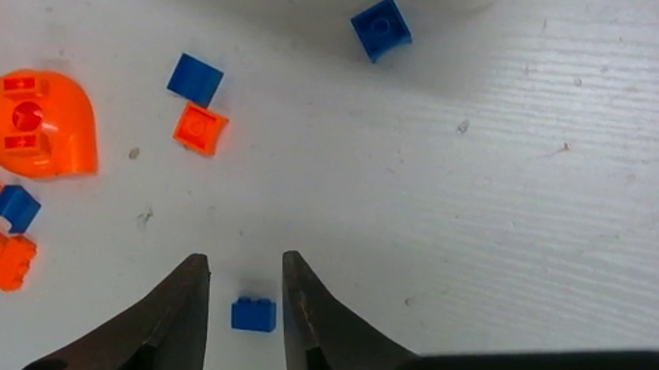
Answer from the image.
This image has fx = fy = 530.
Prompt: With y measured upward from the image's bottom edge, which of the blue brick at pixel x=14, y=205 or the square orange brick at pixel x=199, y=127 comes first when sorting by y descending?
(A) the blue brick
(B) the square orange brick
Response: B

Prompt: Seen from the camera, in which direction would pushing the blue lego at pixel x=382, y=28 sideways never bring it nearer to the square orange brick at pixel x=199, y=127: right or left?
(A) right
(B) left
Response: A

Prompt: To tow the blue lego at pixel x=382, y=28 farther from the square orange brick at pixel x=199, y=127, which way should the robot drag it, right or left?
(A) left
(B) right
Response: B

